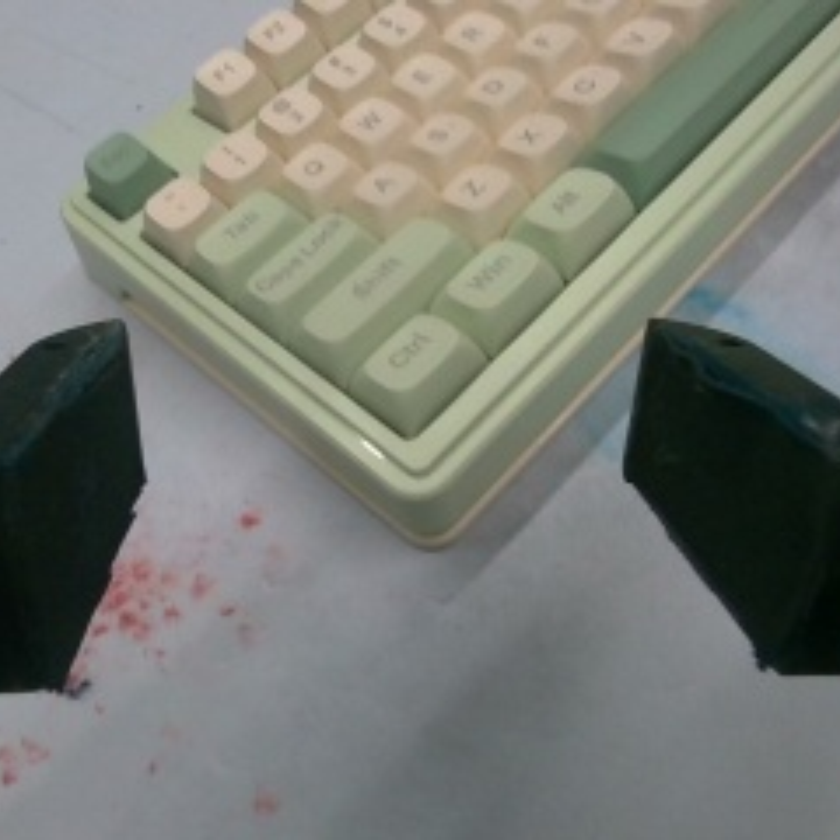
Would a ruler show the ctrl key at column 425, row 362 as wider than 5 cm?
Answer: No.
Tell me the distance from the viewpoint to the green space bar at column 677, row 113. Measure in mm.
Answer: 161 mm.
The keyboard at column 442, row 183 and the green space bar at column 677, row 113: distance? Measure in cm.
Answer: 5.1 cm.
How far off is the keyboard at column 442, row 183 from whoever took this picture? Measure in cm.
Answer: 17.1 cm.
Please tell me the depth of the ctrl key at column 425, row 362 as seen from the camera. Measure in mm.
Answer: 143 mm.
